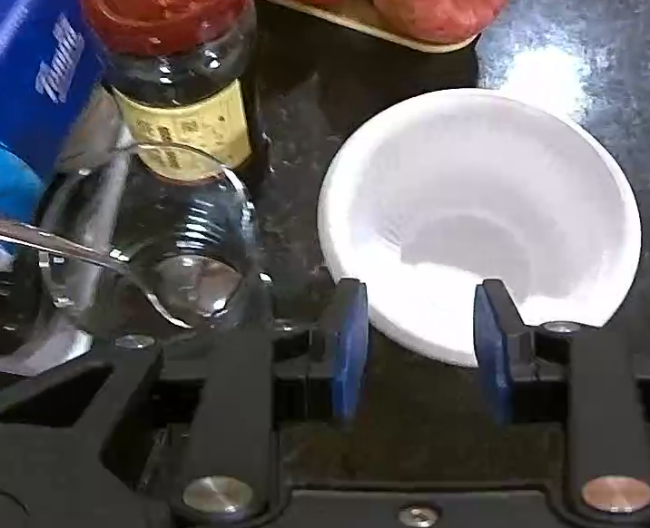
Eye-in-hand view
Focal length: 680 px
- I need to know: is point (163, 44) nearer the camera than point (71, 168) is? (Y/N)
- Y.
- Work out how far point (369, 95) is from the camera's viewpoint. A rough figure will do. Say it as you would aloud.
- Three hundred eighty-one millimetres.
- From this vantage point, how far off is point (106, 433)? A rough figure will do. Say it as you would aloud.
- Seventy-seven millimetres.
- How far is point (204, 315) from me, looking through this camera? A rough figure will do. Say it as you would aloud.
- Two hundred eighty-six millimetres.
- What depth does the camera see point (367, 432) at? A rough figure will do. Say it as you would aloud.
- Two hundred ninety-nine millimetres.
- Let me know the depth of point (91, 120). A rough figure will do. Say it as you would aloud.
- Three hundred twenty-one millimetres.
- Checking: how far is point (91, 120) from point (163, 44)? A rough figure will do. Say it as you would aloud.
- One hundred three millimetres.
